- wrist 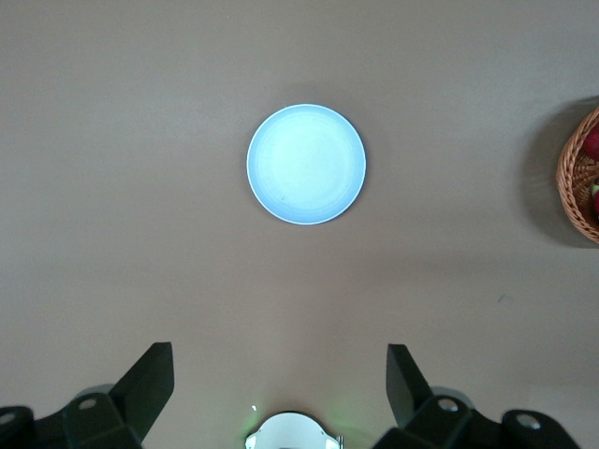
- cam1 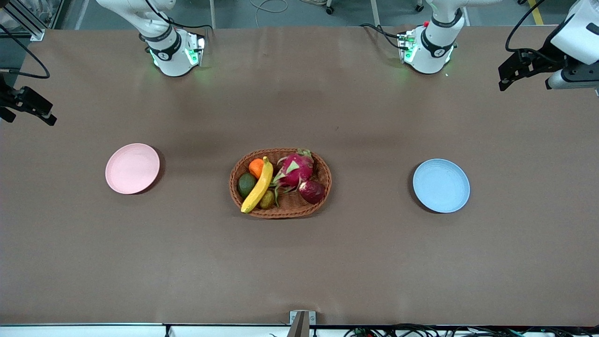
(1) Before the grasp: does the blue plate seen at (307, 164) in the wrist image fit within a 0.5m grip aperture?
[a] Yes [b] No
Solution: [a]
